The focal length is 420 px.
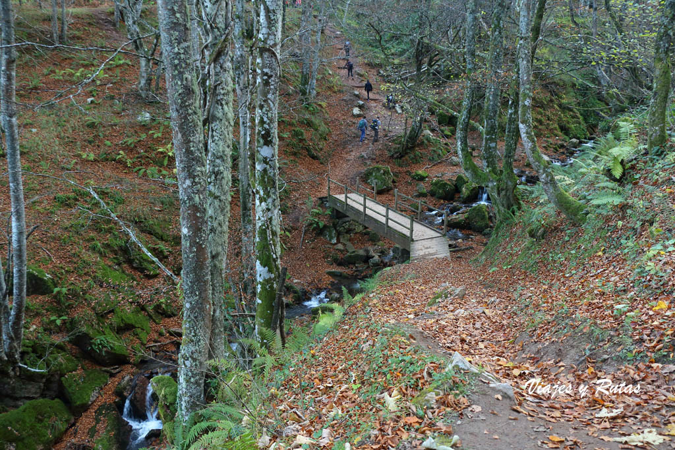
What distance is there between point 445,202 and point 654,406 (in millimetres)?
15981

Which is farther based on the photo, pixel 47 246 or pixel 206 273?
pixel 47 246

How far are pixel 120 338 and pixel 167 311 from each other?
75.3 inches

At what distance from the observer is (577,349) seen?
5.51 m

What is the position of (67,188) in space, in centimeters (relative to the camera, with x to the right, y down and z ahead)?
(-982, -134, 1523)

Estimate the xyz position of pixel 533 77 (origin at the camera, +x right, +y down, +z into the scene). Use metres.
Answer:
(12.15, -9.15, 25.95)

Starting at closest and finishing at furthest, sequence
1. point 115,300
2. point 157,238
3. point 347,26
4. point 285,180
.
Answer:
point 115,300 < point 157,238 < point 285,180 < point 347,26

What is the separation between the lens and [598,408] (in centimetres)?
432

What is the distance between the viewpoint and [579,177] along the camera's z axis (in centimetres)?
1095

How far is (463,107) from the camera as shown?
1362 cm

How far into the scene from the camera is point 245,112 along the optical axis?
10.8 meters

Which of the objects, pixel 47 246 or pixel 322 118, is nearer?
pixel 47 246

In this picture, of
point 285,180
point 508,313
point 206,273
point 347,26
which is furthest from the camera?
point 347,26

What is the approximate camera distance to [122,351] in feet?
38.0

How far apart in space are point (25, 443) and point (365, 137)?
2165 centimetres

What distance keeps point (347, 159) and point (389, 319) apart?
17.0 meters

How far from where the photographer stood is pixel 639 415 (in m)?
4.01

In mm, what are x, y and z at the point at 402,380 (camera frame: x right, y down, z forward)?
(781, 1870, 5035)

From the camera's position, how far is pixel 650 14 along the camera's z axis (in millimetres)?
14117

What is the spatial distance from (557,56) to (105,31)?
27.2m

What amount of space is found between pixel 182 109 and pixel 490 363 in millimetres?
5275

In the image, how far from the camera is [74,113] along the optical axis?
1955cm

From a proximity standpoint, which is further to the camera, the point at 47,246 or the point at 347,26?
the point at 347,26
